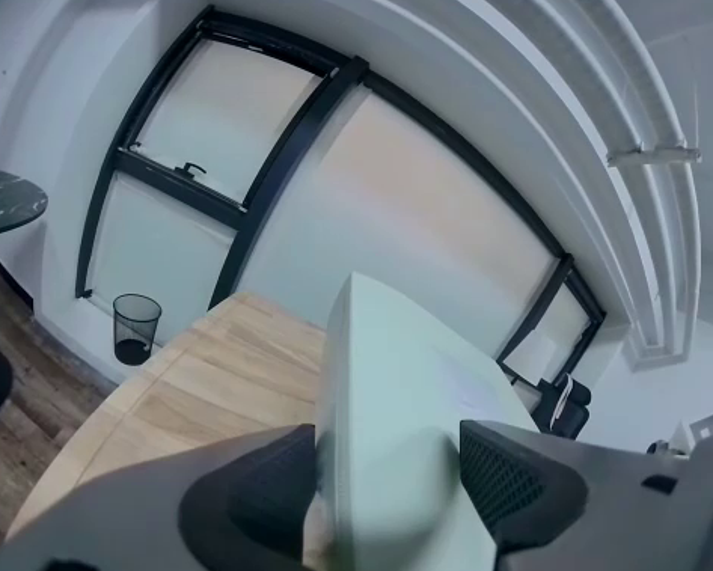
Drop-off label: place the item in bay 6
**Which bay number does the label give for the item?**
The label says the item goes in bay 6.

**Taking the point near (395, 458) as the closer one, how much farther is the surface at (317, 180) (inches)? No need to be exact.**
approx. 35 inches

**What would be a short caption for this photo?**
Gripper holding a pale object over a wooden table

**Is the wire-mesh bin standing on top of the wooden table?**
No, it's on the floor.

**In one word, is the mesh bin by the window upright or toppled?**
Upright

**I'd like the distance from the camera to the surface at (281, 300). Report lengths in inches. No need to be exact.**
approx. 41 inches

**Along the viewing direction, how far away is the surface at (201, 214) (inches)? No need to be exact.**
approx. 35 inches

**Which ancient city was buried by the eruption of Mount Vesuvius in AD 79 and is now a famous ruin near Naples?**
The city was Pompeii.

